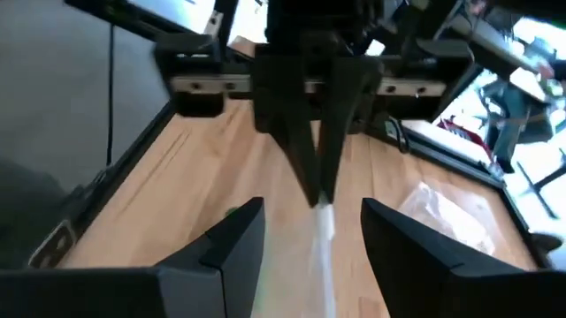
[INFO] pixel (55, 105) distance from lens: 1.208 metres
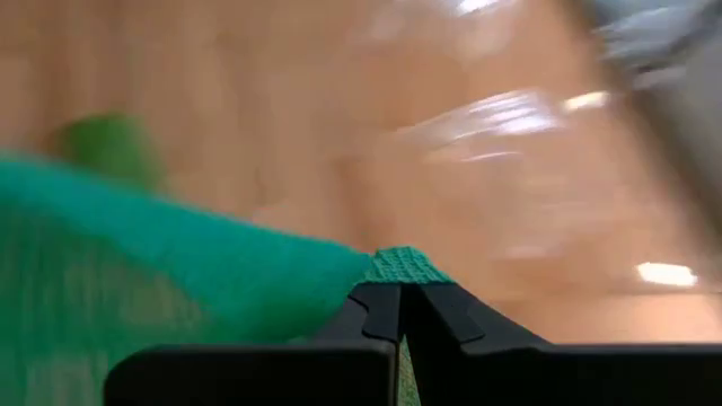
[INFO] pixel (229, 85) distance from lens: 0.336 metres
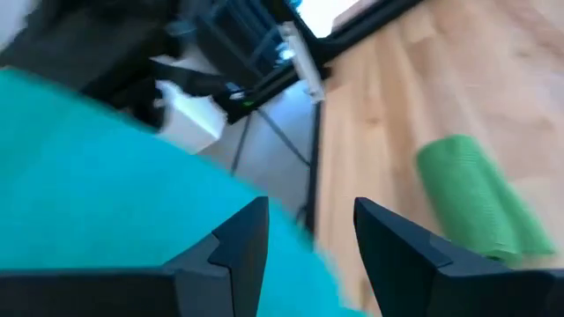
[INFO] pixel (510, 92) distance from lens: 0.261 metres
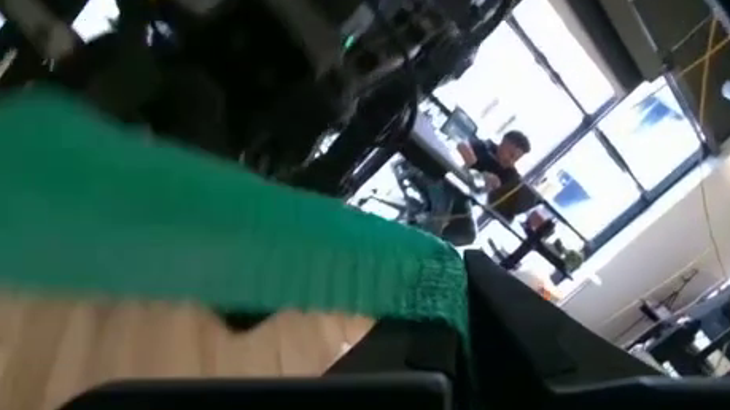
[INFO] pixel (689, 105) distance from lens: 3.961 metres
